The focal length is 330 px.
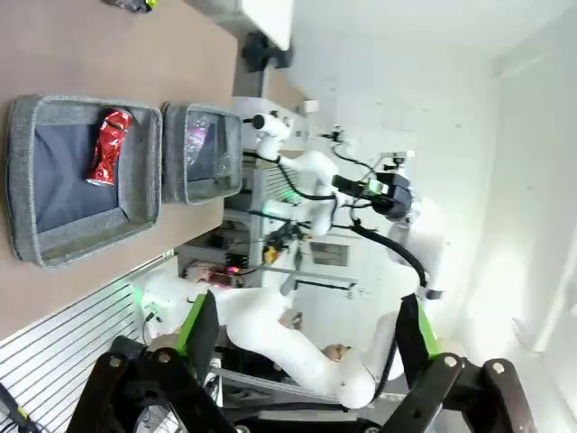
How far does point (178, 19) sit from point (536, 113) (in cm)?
269.0

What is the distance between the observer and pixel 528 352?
5.406 feet

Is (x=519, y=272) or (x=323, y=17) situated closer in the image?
(x=519, y=272)

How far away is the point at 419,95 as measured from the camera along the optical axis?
3224mm

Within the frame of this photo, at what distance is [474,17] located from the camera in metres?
2.268

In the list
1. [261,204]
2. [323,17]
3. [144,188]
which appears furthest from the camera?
[323,17]

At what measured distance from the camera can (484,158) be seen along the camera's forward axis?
3147 millimetres

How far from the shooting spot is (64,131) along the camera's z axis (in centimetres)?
39.7

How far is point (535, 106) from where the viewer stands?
6.781ft

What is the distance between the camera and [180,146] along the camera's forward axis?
0.637 meters

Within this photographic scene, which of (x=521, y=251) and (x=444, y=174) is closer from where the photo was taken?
(x=521, y=251)

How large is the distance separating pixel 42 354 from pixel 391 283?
338.5 centimetres

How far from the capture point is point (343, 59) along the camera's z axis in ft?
11.010

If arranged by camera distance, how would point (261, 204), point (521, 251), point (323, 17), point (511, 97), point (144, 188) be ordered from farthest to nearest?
point (323, 17), point (511, 97), point (521, 251), point (261, 204), point (144, 188)

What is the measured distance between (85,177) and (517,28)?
3314 millimetres

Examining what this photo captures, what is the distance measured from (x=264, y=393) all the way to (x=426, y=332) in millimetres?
2715

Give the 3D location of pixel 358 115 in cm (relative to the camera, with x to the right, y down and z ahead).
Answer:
(72.0, -116.2, 344.2)

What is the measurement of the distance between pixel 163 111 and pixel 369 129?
310.3 centimetres

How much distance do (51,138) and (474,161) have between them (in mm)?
3697

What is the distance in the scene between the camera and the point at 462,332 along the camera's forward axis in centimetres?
310.5

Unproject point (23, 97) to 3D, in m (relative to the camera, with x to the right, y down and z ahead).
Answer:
(-0.355, -0.162, 0.305)

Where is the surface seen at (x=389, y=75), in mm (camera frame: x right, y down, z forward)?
(1055, -1596, 3267)

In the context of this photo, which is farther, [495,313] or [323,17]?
[323,17]
